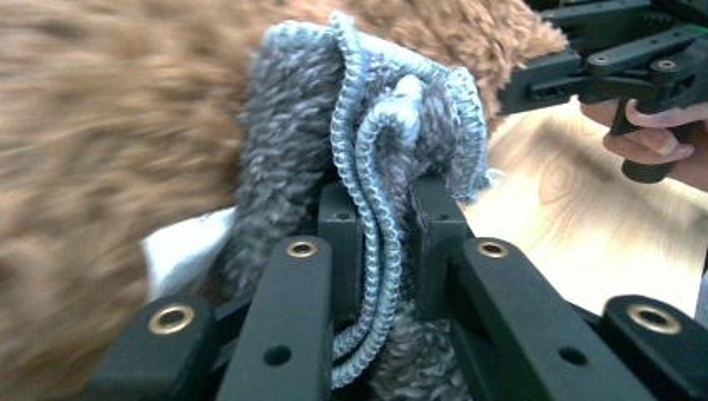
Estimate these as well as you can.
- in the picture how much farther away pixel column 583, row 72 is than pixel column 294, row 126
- ~0.07 meters
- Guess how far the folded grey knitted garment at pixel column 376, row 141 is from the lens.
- ~0.09 meters
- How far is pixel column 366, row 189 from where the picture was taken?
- ~0.09 meters
